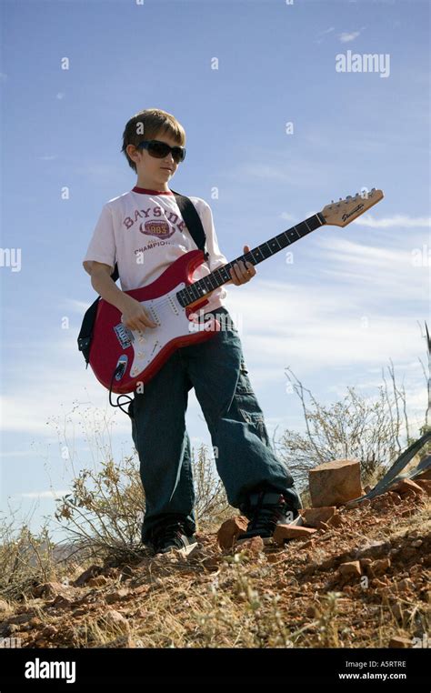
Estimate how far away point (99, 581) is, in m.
4.723
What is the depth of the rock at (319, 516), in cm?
466.0
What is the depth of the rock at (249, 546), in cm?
427.3
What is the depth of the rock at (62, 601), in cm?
442.6
